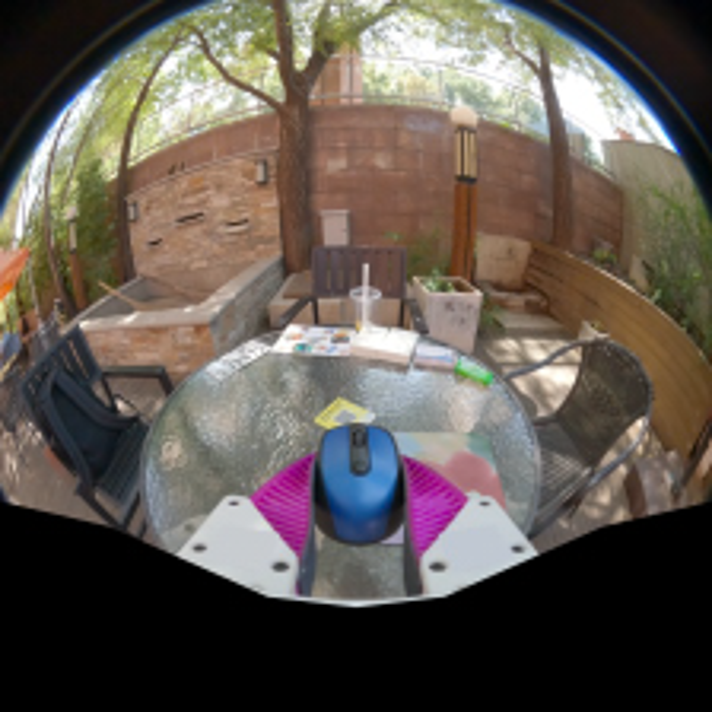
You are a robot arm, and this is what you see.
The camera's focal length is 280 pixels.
1. Report the depth value at the spot at pixel (529,214).
That's 9.4 feet.
2. How far off is the spot at pixel (373,192) from the spot at pixel (290,154)?
It comes to 3.6 feet.
3. Where along the depth axis is the spot at pixel (484,262), counting from the camera?
It's about 10.5 feet away.
4. The spot at pixel (522,357) closer than the spot at pixel (373,192)?
Yes.
